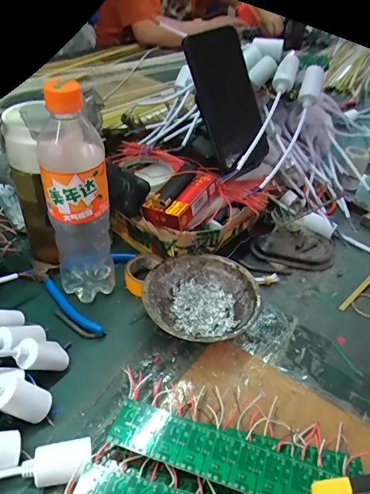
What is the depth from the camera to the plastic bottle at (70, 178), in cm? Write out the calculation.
Edges: (50, 79), (93, 300)
Actual size across the view ≈ 23.2 cm
Apparent size = √((93 - 50)² + (300 - 79)²) = 225 px
Focal length ≈ 400 px
Distance = focal length · actual size / apparent size = 400 · 23.2 / 225 = 41.2 cm
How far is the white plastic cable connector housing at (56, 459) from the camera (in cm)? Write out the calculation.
Edges: (21, 470), (91, 456)
Actual size across the view ≈ 5.7 cm
Apparent size = √((91 - 21)² + (470 - 456)²) = 71 px
Distance = focal length · actual size / apparent size = 400 · 5.7 / 71 = 32.1 cm
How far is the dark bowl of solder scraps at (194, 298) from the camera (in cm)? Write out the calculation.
Edges: (141, 298), (261, 298)
Actual size across the view ≈ 13.4 cm
Apparent size = 261 - 141 = 120 px
Distance = focal length · actual size / apparent size = 400 · 13.4 / 120 = 44.7 cm
